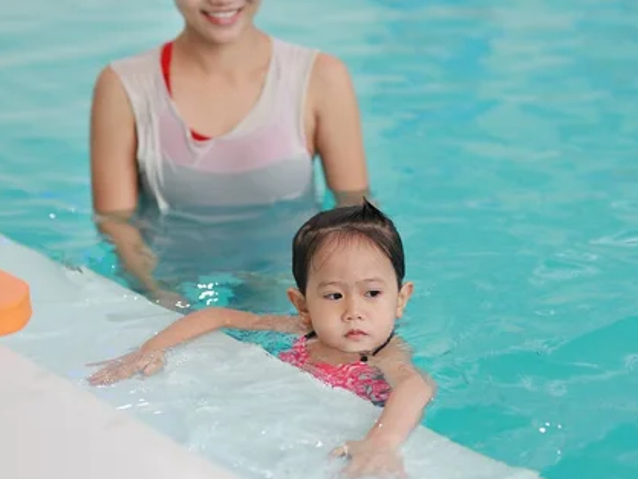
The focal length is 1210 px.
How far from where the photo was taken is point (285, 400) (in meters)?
2.26

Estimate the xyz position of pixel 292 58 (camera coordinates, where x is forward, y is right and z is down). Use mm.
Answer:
(3468, -74, -517)

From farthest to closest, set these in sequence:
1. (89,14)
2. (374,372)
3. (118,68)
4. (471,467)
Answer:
1. (89,14)
2. (118,68)
3. (374,372)
4. (471,467)

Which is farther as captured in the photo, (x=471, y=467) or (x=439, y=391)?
(x=439, y=391)

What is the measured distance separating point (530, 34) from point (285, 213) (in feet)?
11.2

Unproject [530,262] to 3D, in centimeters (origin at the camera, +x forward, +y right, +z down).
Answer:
(371, 65, 7)

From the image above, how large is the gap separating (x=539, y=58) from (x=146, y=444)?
14.7 ft

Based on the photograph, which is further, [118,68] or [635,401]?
[118,68]

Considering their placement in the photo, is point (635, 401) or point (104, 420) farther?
point (635, 401)

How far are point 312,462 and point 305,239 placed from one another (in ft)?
2.51

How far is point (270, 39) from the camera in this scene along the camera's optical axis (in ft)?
11.5

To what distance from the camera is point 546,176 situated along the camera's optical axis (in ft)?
14.6

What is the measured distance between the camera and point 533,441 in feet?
8.75

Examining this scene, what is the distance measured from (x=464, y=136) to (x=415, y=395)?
2825 millimetres

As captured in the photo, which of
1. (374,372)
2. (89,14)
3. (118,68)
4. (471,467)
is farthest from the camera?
(89,14)

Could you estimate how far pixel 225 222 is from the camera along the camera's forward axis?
3559mm

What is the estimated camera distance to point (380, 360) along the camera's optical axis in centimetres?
259

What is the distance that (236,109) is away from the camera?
11.3 ft

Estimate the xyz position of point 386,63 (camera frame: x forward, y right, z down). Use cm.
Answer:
(615, 34, -89)

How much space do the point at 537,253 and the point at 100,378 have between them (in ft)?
5.94

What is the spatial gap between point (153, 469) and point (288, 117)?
5.50 ft

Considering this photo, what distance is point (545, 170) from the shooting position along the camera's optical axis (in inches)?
177

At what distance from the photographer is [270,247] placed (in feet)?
11.5
